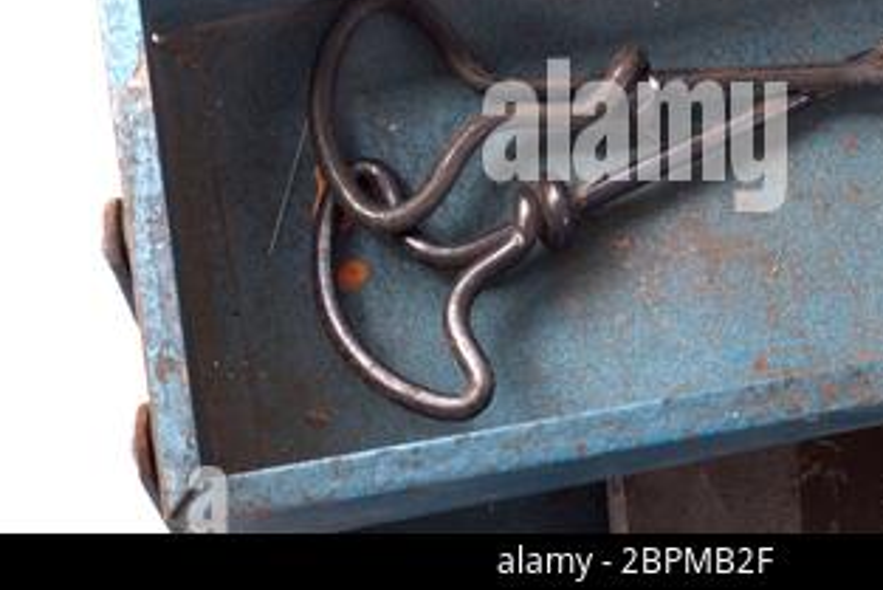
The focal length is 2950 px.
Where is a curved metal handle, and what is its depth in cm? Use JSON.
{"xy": [458, 300], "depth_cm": 75.5}
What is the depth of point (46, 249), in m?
0.856
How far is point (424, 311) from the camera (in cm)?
77.5
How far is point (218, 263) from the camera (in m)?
0.769
